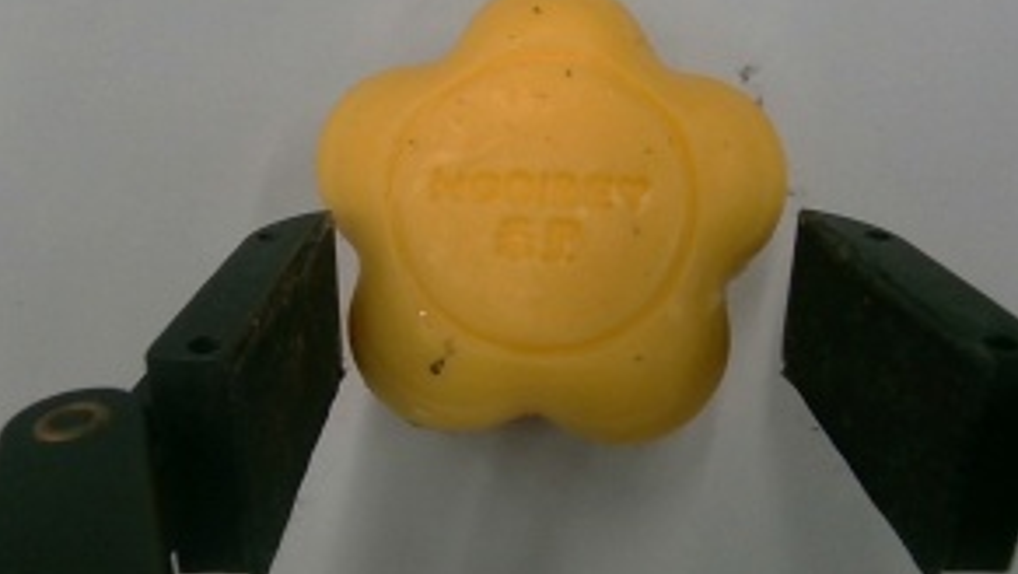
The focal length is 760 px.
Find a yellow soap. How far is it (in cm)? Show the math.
Position in the image: (550, 211)
Endpoints: (319, 189), (773, 226)
Size in the image = √((773 - 319)² + (226 - 189)²) = 456 px
Real size ≈ 5.9 cm
Depth = focal length · real size / size in the image = 760 · 5.9 / 456 = 9.8 cm
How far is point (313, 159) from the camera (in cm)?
13.3
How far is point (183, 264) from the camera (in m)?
0.13
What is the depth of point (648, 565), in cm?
11.9
